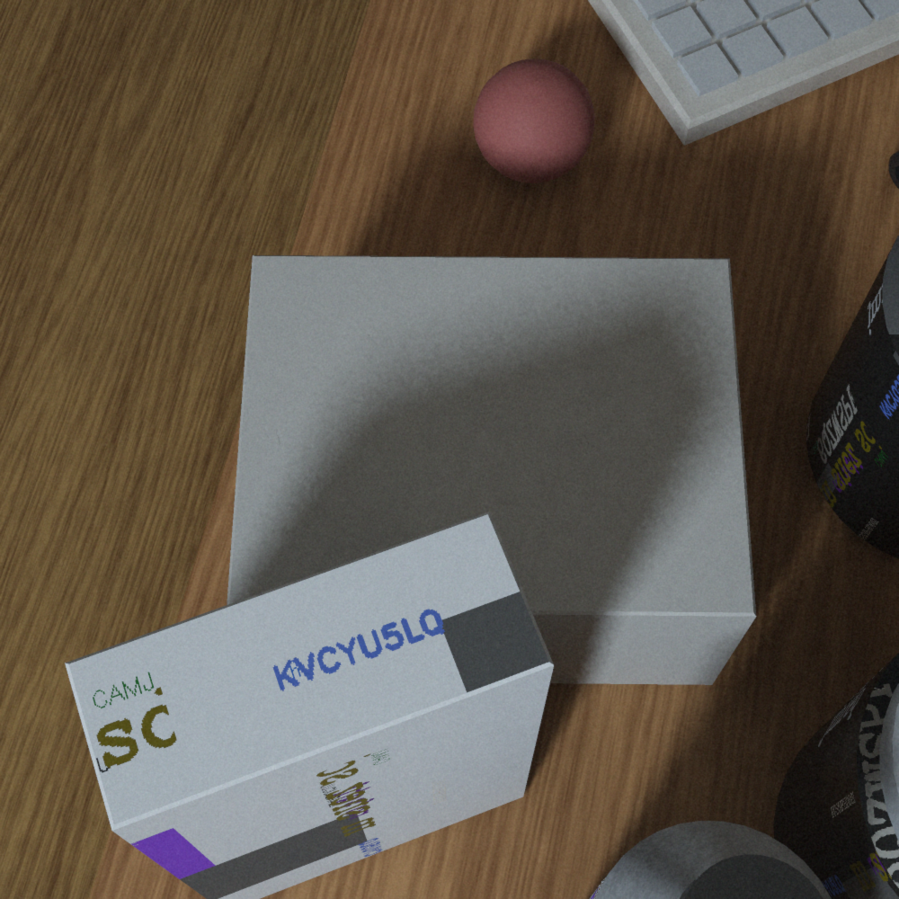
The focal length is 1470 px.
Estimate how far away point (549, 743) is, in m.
0.454
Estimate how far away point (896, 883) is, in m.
0.335
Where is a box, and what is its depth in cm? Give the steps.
Pixel: (321, 715)
Edges: (104, 801), (544, 644)
Size in pixels = sqrt((544 - 104)^2 + (801 - 644)^2) = 467 px
True size: about 9.4 cm
Distance = focal length * true size / size in pixels = 1470 * 9.4 / 467 = 29.6 cm
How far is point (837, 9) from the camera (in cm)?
54.3
